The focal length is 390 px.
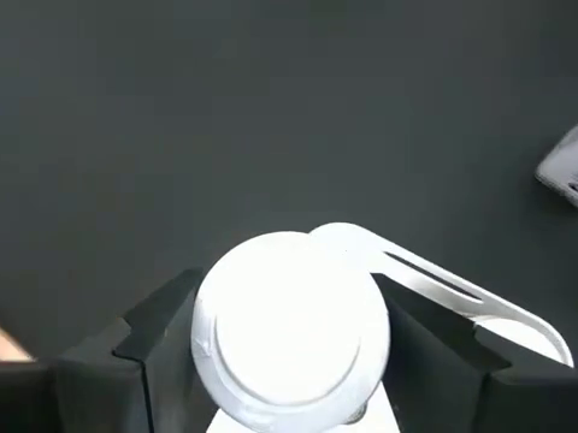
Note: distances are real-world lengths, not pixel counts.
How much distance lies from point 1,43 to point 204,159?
243 millimetres

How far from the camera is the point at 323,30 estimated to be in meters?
0.32

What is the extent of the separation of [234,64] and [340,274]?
28.0 centimetres

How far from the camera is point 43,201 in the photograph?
0.32 m

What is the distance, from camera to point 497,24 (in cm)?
30.9

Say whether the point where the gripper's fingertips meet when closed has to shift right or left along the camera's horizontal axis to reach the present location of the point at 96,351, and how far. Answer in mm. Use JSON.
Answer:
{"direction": "left", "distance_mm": 30}

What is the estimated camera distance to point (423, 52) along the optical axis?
310 millimetres

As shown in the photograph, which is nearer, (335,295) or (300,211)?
(335,295)

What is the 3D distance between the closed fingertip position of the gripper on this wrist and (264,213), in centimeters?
19.3

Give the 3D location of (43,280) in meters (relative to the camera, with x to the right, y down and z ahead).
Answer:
(-0.206, 0.054, 0.308)

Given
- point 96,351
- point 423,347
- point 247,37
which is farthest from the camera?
point 247,37

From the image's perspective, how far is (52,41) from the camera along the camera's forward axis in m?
0.34

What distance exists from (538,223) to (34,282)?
389 mm

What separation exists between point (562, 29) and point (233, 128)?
253mm

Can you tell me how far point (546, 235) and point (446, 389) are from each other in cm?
25.6

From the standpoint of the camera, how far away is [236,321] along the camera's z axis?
0.268 feet

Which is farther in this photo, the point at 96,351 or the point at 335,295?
the point at 335,295

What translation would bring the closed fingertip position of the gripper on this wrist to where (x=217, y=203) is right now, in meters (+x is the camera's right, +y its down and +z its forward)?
(-0.057, -0.029, 0.196)

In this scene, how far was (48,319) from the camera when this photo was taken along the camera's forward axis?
0.30 metres

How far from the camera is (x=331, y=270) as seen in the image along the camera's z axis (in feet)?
0.29

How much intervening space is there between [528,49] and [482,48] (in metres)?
0.03

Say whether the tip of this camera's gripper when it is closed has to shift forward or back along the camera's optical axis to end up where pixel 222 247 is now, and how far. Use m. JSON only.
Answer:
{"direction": "forward", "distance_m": 0.189}

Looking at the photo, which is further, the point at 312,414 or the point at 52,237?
the point at 52,237

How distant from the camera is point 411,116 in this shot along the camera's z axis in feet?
0.99

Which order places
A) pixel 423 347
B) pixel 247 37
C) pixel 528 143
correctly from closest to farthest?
pixel 423 347 → pixel 528 143 → pixel 247 37

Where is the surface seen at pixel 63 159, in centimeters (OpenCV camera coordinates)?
(-19.8, -5.0, 32.4)

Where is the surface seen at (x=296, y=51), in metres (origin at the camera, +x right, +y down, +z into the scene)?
(0.006, -0.135, 0.320)
